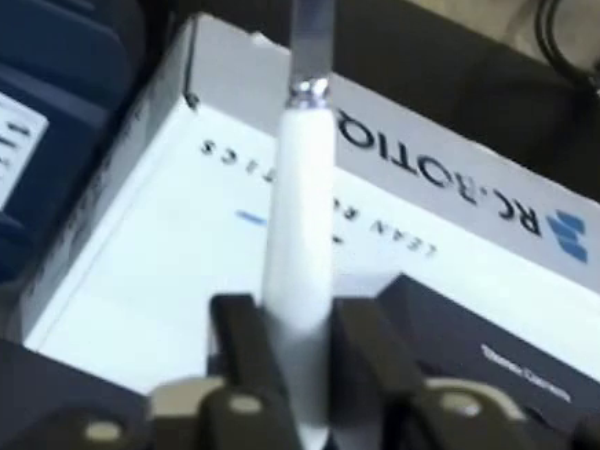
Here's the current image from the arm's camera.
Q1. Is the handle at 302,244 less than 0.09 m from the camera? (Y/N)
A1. N.

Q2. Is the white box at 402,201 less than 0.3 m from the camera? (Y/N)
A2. N.

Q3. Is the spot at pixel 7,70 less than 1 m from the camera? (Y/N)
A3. Y.

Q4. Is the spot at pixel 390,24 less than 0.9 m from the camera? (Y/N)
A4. N.

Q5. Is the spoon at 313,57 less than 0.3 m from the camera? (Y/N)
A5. Y.

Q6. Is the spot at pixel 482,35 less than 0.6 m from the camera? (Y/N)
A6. N.

